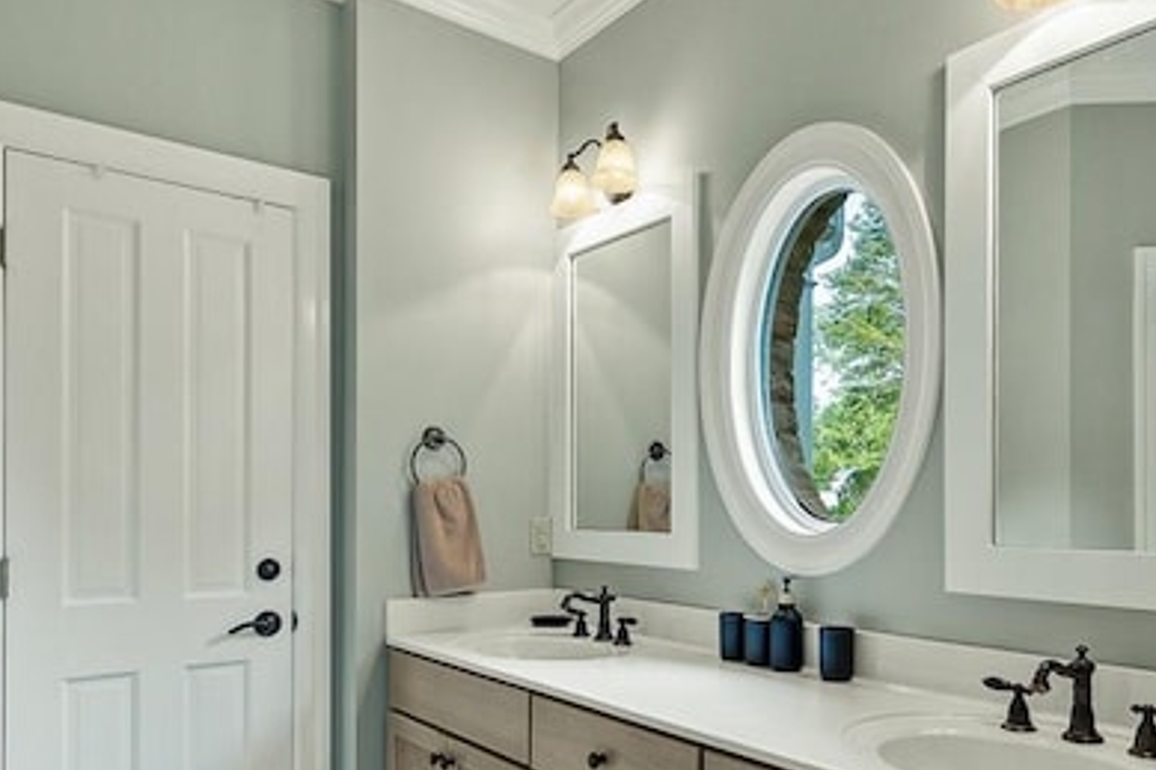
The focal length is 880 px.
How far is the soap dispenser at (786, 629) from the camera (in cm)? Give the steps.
Edge pixels: (786, 576), (786, 672)
Physical span: about 21.4 cm
Apparent span = 672 - 576 = 96 px
Depth = focal length * physical span / apparent span = 880 * 21.4 / 96 = 196.2 cm
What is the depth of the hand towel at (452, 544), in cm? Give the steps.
Edge pixels: (439, 477), (453, 595)
Physical span: about 33.8 cm
Apparent span = sqrt((453 - 439)^2 + (595 - 477)^2) = 119 px
Depth = focal length * physical span / apparent span = 880 * 33.8 / 119 = 249.9 cm
